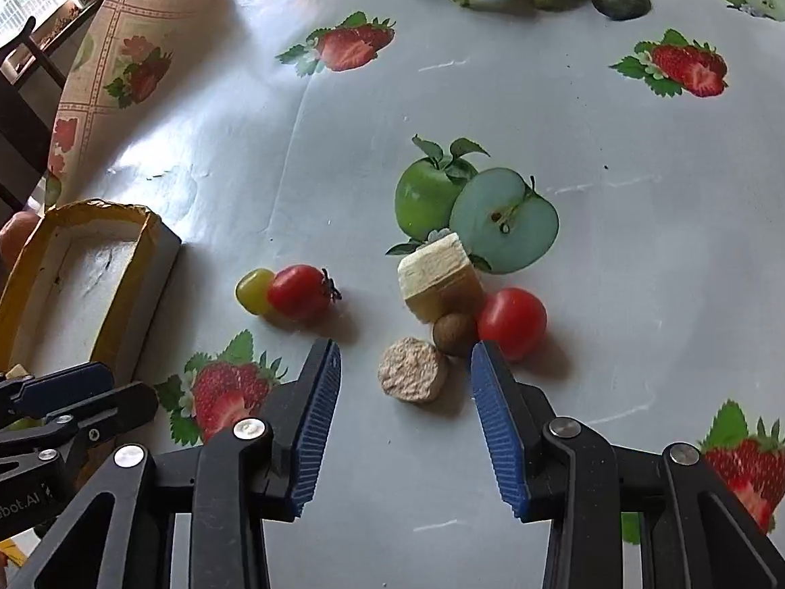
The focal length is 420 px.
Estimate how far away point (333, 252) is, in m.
0.24
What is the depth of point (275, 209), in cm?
26.1
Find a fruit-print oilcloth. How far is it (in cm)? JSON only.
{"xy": [146, 35], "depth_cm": 37.3}
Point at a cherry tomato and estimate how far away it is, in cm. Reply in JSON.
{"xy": [513, 315], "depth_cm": 16.8}
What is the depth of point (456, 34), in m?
0.28
